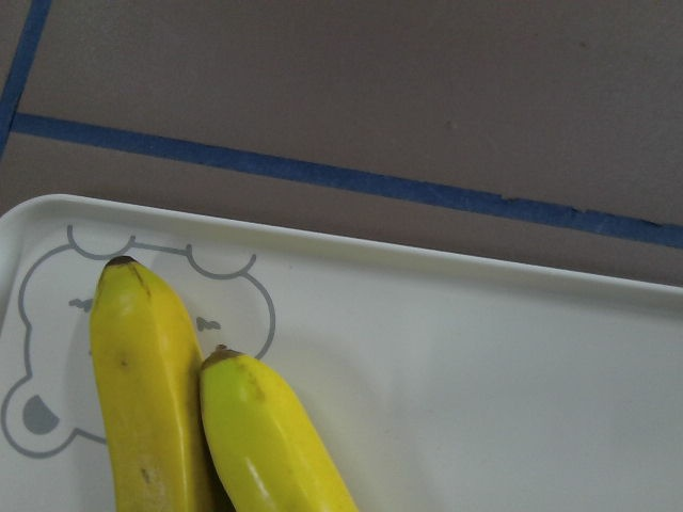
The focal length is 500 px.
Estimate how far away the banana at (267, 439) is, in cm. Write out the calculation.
Real span: about 3.6 cm
Edges: (215, 467), (309, 417)
Apparent span = sqrt((309 - 215)^2 + (467 - 417)^2) = 106 px
Depth = focal length * real span / apparent span = 500 * 3.6 / 106 = 17.0 cm
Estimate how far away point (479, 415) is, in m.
0.20
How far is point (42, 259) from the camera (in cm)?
21.8
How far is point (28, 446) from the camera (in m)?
0.20
